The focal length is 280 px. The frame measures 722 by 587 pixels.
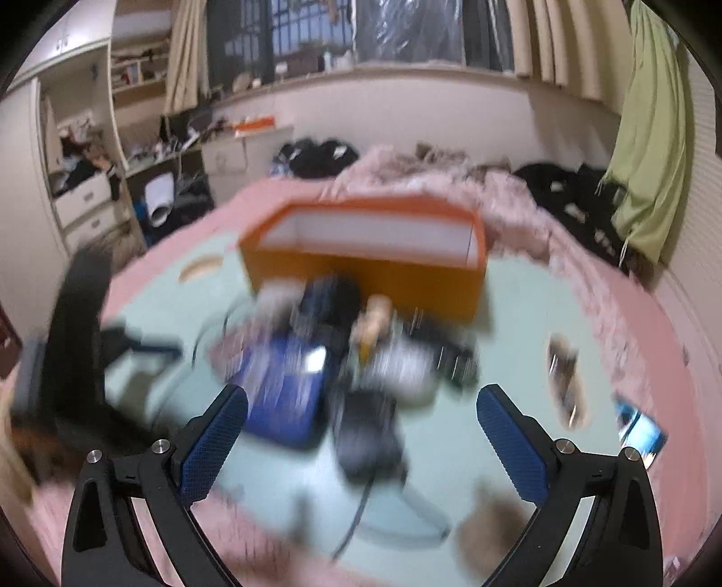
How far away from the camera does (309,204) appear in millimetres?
351

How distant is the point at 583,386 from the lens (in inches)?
6.03

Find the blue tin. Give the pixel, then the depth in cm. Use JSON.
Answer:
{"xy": [284, 398], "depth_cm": 17.2}

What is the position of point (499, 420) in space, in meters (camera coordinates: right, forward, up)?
(0.054, 0.087, -0.044)

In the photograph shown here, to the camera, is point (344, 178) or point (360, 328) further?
point (344, 178)

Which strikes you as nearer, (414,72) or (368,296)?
(368,296)

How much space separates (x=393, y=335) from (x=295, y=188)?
1208 millimetres

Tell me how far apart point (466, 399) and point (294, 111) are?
1.654 metres

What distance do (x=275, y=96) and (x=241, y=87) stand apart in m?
0.349

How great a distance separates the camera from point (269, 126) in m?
1.346

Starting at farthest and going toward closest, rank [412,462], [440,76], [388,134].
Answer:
1. [388,134]
2. [440,76]
3. [412,462]

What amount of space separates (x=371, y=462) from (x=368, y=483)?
0.079ft

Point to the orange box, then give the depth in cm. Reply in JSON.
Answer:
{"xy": [370, 267], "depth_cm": 23.1}

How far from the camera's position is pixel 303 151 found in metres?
1.331

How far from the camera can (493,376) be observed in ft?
0.621

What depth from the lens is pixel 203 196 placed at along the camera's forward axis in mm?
1550

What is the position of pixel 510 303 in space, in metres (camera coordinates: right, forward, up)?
(0.152, 0.240, 0.000)

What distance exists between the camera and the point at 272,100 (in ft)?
4.148

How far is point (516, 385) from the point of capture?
0.582 ft
